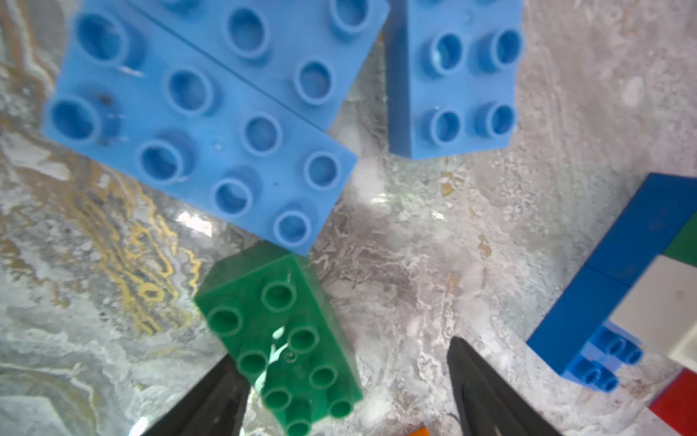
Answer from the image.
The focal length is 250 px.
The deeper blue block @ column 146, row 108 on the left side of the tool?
yes
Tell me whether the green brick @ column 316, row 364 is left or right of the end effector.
left
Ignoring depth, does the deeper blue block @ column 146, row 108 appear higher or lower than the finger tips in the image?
higher
